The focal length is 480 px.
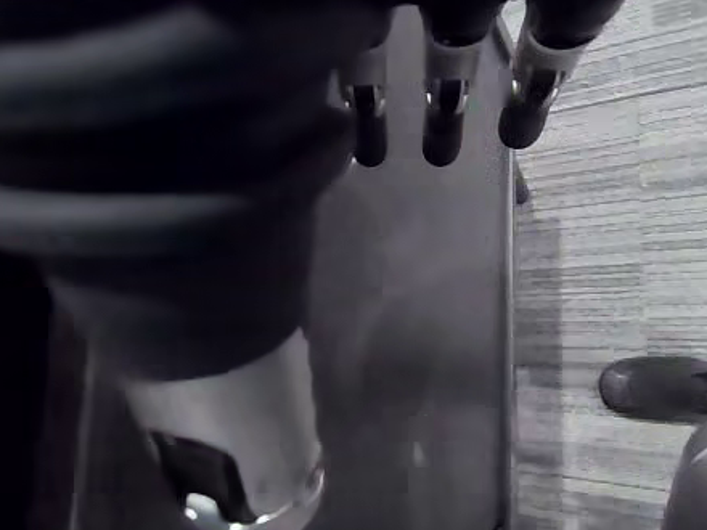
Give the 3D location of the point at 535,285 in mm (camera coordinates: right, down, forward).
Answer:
(240, 25, 627)

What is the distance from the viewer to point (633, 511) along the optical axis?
1.714 feet

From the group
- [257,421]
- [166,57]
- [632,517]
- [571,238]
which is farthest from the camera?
[571,238]

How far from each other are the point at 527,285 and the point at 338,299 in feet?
1.693

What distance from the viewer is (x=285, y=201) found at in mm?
57

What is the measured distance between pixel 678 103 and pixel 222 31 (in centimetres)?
70.8

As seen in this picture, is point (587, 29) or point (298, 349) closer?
point (298, 349)

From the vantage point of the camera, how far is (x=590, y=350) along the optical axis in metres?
0.576

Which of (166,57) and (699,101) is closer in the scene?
(166,57)

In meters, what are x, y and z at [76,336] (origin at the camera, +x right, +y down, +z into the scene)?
(-0.048, 0.012, 0.085)

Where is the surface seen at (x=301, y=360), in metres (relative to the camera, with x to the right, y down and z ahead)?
(-0.008, 0.014, 0.073)

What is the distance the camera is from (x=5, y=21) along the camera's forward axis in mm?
41

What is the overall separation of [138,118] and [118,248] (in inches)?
0.55

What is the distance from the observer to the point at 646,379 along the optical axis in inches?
20.04

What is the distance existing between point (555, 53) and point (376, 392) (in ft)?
0.455

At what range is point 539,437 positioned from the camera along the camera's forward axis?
0.586 m

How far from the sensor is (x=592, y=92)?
652 mm

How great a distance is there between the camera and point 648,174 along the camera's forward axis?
1.939 ft

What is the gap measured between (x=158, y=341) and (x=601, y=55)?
0.759m

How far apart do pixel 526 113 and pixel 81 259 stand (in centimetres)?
13.0

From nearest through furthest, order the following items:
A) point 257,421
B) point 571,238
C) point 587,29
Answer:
point 257,421, point 587,29, point 571,238

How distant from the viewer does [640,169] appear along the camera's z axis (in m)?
0.596
